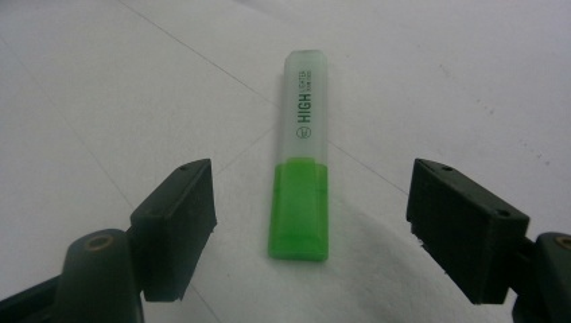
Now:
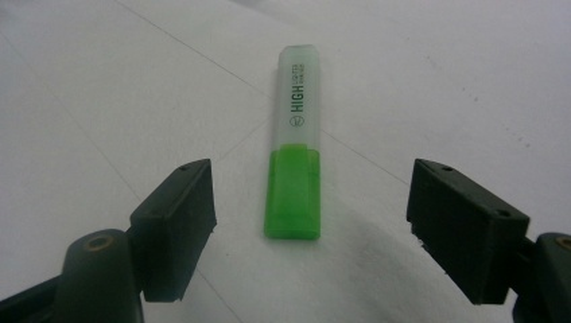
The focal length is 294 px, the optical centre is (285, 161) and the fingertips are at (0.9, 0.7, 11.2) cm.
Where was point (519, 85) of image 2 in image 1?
[536, 97]
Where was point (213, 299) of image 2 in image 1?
out of view
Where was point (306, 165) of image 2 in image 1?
[313, 181]
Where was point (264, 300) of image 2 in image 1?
out of view
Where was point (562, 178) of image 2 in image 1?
out of view
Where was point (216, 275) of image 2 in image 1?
[215, 298]
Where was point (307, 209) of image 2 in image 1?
[314, 229]
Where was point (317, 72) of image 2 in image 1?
[324, 79]
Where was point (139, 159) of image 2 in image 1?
[136, 168]
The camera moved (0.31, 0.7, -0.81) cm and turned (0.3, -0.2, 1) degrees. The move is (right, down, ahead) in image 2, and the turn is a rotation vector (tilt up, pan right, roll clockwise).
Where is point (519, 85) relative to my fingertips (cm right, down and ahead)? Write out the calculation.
In image 1: (536, 97)
Lens distortion: small
Corrected for the turn = (536, 97) rotated by (-0.3, 0.2, -1) degrees = (536, 94)
Parallax in x = 536 - 519 = 17 px
Pixels from centre = 536 - 285 = 251 px
Depth = (focal length * move right - pixels from centre * move ahead) / parallax = (294 * 0.31 - 251 * (-0.81)) / 17 = (91.14 - (-203.31)) / 17 = 294.45 / 17 = 17.3 cm
Right of the camera = (x - centre x) * depth / focal length = (519 - 285) * 17.3 / 294 = 13.8 cm
Down from the camera = (y - centre y) * depth / focal length = (85 - 161) * 17.3 / 294 = -4.5 cm
From the fingertips = (right, down, depth) - fingertips = (13.8, -4.5, 17.3) - (0.9, 0.7, 11.2) = (12.9, -5.2, 6.1) cm
If I closed now, would that point be between the fingertips? no
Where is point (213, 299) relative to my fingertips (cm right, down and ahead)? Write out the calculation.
In image 1: out of view, so can't triangulate
Estimated depth: about 12.0 cm
Right of the camera = (x - centre x) * depth / focal length = (213 - 285) * 12.0 / 294 = -2.9 cm
Down from the camera = (y - centre y) * depth / focal length = (299 - 161) * 12.0 / 294 = 5.6 cm
From the fingertips = (right, down, depth) - fingertips = (-2.9, 5.6, 12.0) - (0.9, 0.7, 11.2) = (-3.8, 4.9, 0.8) cm
If I closed now, would that point be between the fingertips? no
